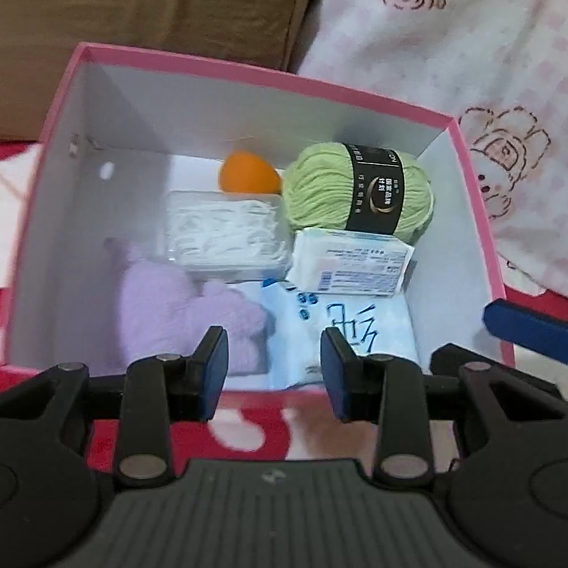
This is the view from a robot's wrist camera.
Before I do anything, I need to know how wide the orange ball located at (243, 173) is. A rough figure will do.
30 mm
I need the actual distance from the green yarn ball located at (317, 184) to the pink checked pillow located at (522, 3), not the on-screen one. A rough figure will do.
216 mm
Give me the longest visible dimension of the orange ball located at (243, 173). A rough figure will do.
43 mm
